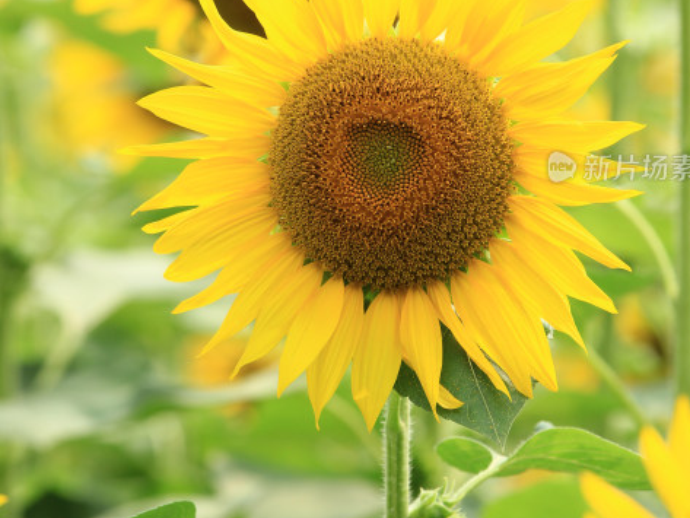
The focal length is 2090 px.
Check the photo: how much farther is the green stem at (689, 146) than the green leaf at (578, 457)?
Answer: 20.2 centimetres more distance.
In the actual world, the green stem at (689, 146) is how far from the sunflower center disc at (390, 164)?
Answer: It comes to 24.6 centimetres.
The spot at (8, 260) to the green leaf at (578, 457), how far?
Answer: My estimate is 62.3 centimetres.
